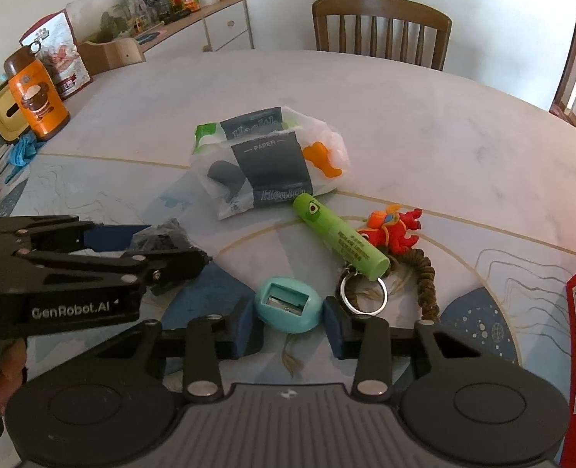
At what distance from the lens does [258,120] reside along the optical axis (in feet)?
0.631

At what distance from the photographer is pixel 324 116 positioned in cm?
28.7

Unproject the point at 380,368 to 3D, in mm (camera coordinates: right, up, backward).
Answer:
(23, -33, -64)

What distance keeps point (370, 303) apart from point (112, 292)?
5.44 inches

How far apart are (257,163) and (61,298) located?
0.155 metres

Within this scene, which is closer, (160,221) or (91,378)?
(91,378)

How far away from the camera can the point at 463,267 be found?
175 millimetres

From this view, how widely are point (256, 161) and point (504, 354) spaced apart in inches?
8.54

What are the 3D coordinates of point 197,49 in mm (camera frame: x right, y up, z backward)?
(-274, 559, -715)

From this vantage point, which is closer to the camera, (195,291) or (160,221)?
(195,291)

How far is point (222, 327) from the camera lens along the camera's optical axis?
96 millimetres

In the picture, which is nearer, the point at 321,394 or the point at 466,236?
the point at 321,394

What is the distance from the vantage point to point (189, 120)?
317mm

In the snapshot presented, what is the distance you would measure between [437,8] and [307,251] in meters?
1.060

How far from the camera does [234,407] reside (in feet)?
0.164

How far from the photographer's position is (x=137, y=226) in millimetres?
181

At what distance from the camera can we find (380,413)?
0.047m

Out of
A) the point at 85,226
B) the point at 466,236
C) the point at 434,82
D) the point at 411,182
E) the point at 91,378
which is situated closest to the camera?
the point at 91,378

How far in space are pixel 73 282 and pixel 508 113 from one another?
46.6cm

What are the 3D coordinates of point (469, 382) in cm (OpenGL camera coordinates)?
(4.2, -3.4, -5.0)

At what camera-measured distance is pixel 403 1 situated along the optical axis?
0.633 m

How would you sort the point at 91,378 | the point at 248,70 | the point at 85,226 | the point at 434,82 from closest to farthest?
the point at 91,378 → the point at 85,226 → the point at 434,82 → the point at 248,70

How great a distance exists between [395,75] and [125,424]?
430mm
